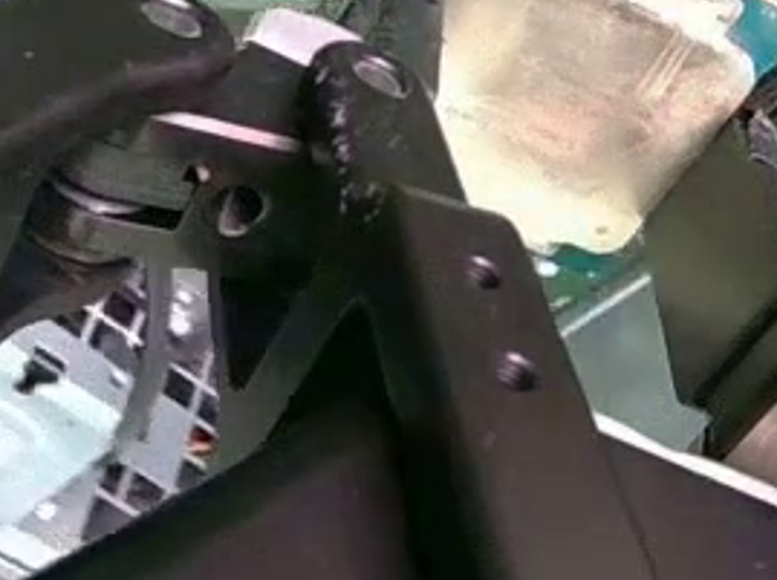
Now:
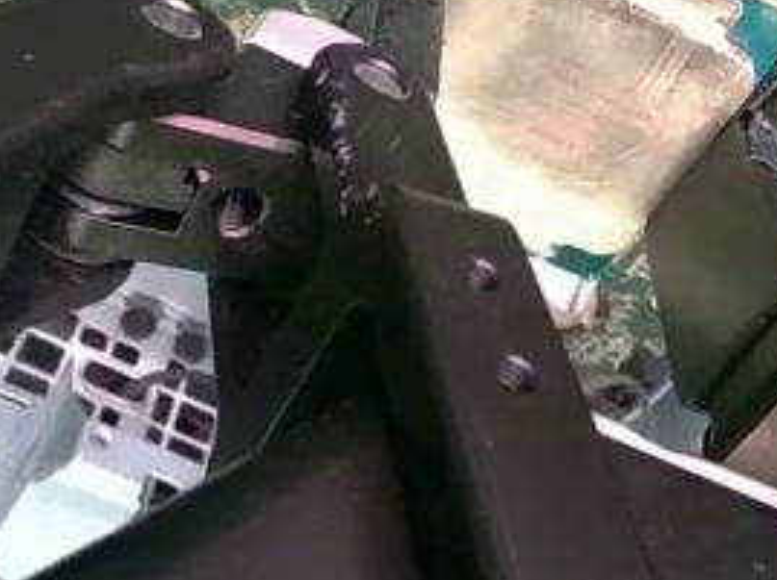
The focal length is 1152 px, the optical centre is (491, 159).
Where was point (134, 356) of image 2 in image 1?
hidden
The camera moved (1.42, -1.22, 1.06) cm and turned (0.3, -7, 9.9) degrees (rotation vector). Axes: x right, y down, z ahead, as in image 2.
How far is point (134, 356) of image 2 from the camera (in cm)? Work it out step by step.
Match in image 1: hidden, so can't triangulate
Depth by eye ≈ 32.9 cm
